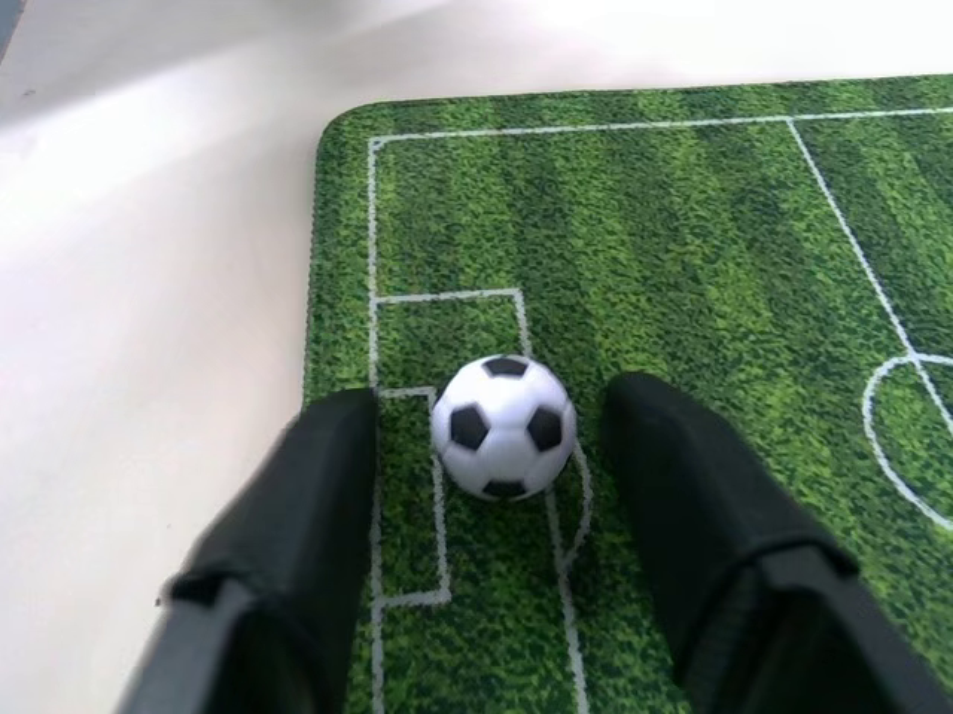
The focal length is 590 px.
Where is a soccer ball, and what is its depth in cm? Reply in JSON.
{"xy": [504, 415], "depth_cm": 8.3}
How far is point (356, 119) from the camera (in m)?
0.14
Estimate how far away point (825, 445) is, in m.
0.10
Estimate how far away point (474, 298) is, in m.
0.11
